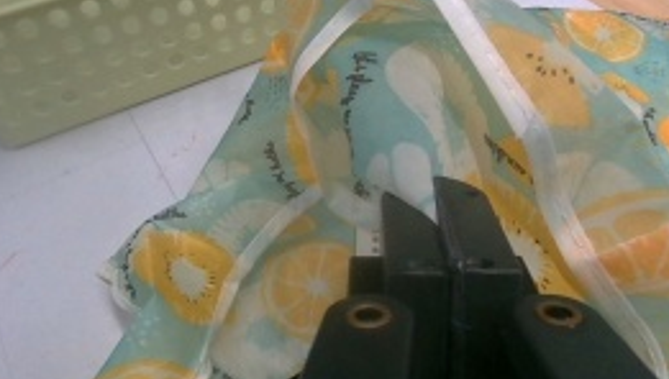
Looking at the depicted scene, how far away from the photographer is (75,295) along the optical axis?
26.3cm

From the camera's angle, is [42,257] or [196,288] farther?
[42,257]

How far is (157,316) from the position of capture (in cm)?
22.9

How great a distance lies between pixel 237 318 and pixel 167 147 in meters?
0.124

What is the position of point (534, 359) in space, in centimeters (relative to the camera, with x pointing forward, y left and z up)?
(6.4, -2.4, -2.0)

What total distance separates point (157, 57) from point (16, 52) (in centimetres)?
6.8

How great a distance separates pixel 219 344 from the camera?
0.754 feet

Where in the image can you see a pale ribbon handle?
[503, 90]

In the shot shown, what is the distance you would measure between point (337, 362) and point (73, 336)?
0.223 metres

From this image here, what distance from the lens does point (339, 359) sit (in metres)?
0.064

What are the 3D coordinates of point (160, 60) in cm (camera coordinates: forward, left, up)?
(32.3, 9.7, 7.3)

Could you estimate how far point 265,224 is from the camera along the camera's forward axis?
0.813 ft

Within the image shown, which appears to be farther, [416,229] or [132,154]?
[132,154]

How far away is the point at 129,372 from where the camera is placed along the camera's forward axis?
0.214 m

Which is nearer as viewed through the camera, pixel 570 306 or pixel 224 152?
pixel 570 306

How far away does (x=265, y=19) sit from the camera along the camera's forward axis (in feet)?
1.097

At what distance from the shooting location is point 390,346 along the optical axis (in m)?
0.066
